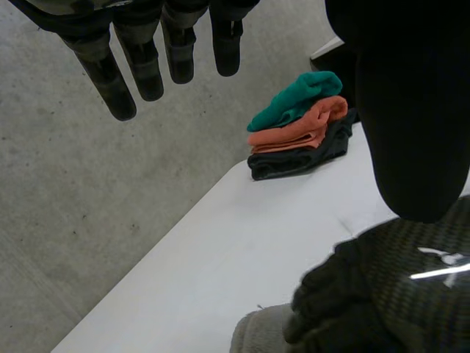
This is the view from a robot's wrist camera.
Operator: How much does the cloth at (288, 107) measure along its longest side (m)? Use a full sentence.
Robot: The object referred to as the cloth at (288, 107) is roughly 0.240 m long.
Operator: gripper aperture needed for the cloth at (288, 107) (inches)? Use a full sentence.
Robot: Measured across, the cloth at (288, 107) comes to 2.8 in.
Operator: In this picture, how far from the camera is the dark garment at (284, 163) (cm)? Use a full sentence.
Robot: Looking through the camera, the dark garment at (284, 163) is about 65.9 cm away.
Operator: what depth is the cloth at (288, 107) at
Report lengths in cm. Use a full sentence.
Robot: The estimated depth of the cloth at (288, 107) from the camera is 65.7 cm.
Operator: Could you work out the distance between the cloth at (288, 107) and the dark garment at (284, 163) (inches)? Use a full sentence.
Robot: The Euclidean distance from the cloth at (288, 107) to the dark garment at (284, 163) measures 5.1 in.
